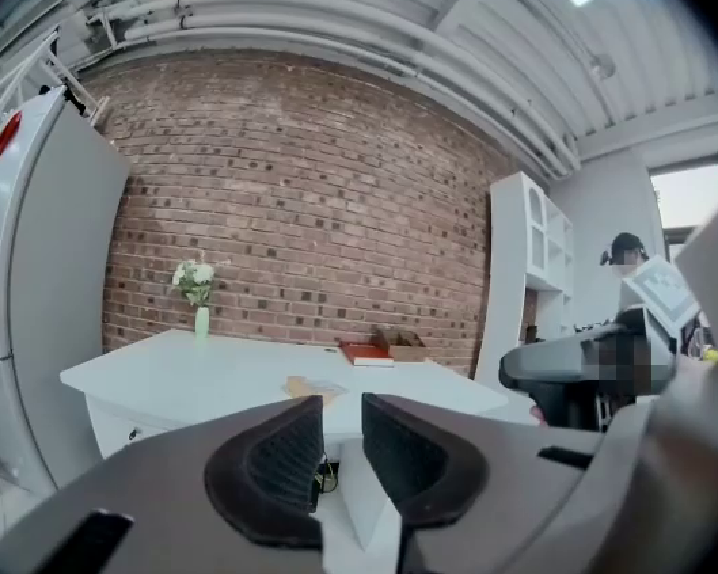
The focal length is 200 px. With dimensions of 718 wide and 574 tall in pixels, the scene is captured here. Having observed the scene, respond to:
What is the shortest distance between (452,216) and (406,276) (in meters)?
0.53

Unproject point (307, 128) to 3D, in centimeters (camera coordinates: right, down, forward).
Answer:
(-25.5, -84.1, 91.5)

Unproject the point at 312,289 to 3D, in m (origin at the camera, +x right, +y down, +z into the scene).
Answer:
(-0.211, 0.011, 0.918)

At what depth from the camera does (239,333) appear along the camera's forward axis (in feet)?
2.63

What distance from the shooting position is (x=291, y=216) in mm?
888

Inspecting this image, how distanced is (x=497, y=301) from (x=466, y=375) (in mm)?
532

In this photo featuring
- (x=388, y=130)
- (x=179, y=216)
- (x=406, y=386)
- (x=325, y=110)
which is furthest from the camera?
(x=388, y=130)

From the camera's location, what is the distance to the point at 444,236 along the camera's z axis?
118.7 centimetres

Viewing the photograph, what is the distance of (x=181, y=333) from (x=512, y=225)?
1.87m

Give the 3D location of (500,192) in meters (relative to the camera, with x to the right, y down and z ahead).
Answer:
(0.976, -0.662, 1.219)

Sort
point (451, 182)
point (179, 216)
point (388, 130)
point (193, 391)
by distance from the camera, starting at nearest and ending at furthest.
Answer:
point (193, 391), point (179, 216), point (388, 130), point (451, 182)

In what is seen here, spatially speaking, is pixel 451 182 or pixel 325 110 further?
pixel 451 182

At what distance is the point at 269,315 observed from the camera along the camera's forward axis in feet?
2.79

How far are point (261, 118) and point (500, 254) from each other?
5.202 ft

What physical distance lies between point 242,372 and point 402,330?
2.657 feet

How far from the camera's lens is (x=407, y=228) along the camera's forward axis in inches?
43.21

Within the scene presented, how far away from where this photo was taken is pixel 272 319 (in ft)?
2.80

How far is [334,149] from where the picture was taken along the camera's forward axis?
0.96m

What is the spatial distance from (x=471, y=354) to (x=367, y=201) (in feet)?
3.86

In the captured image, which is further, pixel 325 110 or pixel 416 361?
pixel 325 110

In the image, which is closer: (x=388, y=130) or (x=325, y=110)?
(x=325, y=110)

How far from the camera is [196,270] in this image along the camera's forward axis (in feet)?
2.15

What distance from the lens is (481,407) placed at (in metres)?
0.47
